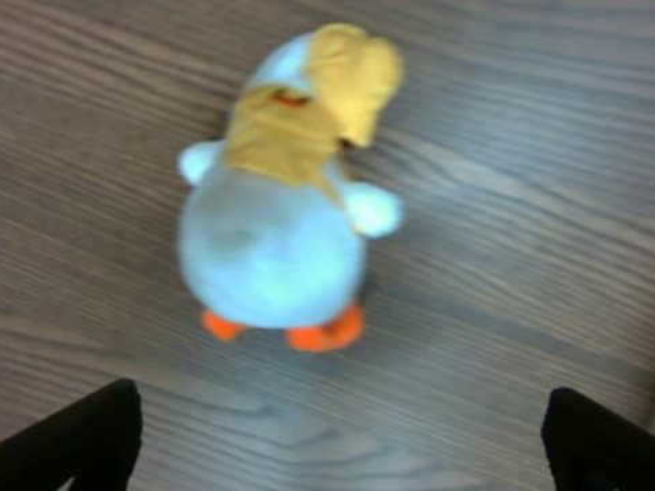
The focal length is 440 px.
Question: Estimate depth: point (437, 362). (Unit: millimeters)
Answer: As far as I can tell, point (437, 362) is 235 millimetres from the camera.

Question: Estimate depth: point (614, 164). (Unit: millimeters)
Answer: As far as I can tell, point (614, 164) is 208 millimetres from the camera.

Question: Estimate depth: point (442, 379). (Unit: millimeters)
Answer: As far as I can tell, point (442, 379) is 236 millimetres from the camera.

Question: Estimate depth: point (14, 270). (Unit: millimeters)
Answer: As far as I can tell, point (14, 270) is 248 millimetres from the camera.

